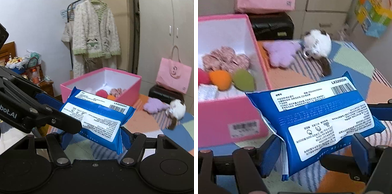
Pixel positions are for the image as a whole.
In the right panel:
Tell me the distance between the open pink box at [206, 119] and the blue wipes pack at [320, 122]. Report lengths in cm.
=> 17.4 cm.
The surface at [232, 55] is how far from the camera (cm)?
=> 44.9 cm.
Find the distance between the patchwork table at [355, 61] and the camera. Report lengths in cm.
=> 58.1 cm.
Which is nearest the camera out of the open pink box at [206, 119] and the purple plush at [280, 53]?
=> The open pink box.
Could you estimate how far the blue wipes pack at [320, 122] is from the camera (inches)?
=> 6.9 in.
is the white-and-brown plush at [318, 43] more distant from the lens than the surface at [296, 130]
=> Yes.
